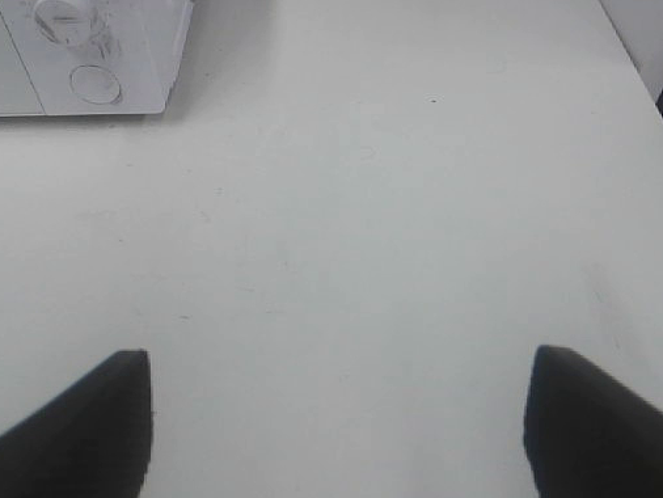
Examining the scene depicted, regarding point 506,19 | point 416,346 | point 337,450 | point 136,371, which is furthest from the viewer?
point 506,19

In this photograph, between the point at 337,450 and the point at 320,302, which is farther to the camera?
the point at 320,302

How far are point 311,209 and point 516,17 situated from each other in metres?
0.316

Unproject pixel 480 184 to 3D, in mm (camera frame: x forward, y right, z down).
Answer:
(483, 110, -48)

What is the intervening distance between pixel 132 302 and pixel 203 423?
10.0 centimetres

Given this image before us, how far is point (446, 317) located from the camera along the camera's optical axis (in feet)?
1.342

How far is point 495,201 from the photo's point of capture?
18.61 inches

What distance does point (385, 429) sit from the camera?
36.4 centimetres

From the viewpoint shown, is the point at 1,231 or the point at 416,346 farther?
the point at 1,231

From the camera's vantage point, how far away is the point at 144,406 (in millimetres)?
117

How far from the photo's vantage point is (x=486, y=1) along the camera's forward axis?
643 mm

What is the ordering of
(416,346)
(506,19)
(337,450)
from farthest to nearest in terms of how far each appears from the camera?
(506,19) > (416,346) > (337,450)

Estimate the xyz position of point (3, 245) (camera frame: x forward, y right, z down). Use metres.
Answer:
(0.454, -0.224, -0.003)

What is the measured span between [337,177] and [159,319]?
0.167m

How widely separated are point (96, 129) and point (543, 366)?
1.595ft

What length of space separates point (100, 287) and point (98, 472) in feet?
1.160

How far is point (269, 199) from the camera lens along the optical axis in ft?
1.563

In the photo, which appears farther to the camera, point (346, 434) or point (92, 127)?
point (92, 127)

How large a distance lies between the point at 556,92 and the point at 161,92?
32.5 centimetres

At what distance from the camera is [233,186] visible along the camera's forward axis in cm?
48.5

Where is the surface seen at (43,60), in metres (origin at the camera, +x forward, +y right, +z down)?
(0.474, -0.207, -0.136)

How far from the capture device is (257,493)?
0.345 m

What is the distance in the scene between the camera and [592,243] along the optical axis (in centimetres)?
44.6
